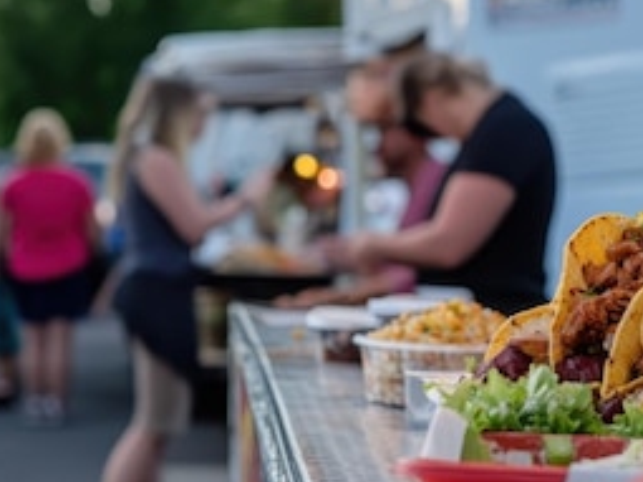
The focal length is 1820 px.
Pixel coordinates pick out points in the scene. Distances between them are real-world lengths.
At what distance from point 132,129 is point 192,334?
38.6 inches

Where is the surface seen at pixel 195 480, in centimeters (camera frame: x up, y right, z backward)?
(-132, -69, -999)

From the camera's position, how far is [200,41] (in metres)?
14.4

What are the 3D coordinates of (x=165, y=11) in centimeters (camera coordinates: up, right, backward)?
(461, -314, -3651)

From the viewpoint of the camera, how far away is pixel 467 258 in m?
5.67

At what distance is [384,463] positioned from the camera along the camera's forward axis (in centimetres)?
240

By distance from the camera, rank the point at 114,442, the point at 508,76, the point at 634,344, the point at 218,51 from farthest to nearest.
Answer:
the point at 218,51 > the point at 114,442 > the point at 508,76 > the point at 634,344

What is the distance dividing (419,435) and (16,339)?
11259 mm

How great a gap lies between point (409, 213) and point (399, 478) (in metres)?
5.43

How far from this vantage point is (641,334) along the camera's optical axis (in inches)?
87.0

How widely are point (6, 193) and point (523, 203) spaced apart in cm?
710

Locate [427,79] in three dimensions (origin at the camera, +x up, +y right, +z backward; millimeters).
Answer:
(532, 348, -6033)

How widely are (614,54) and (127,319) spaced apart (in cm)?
297

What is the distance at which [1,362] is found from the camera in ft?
44.6

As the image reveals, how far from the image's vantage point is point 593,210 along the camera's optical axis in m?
9.10

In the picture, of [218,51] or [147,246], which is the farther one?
[218,51]

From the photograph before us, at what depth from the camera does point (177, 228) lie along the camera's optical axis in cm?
732

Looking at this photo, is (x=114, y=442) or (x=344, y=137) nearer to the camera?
(x=114, y=442)

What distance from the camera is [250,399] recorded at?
12.2ft

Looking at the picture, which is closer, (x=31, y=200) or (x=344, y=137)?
(x=31, y=200)

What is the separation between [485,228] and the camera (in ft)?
18.5

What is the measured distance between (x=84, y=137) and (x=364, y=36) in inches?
1011

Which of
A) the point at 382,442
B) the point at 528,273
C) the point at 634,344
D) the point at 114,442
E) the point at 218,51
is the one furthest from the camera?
the point at 218,51
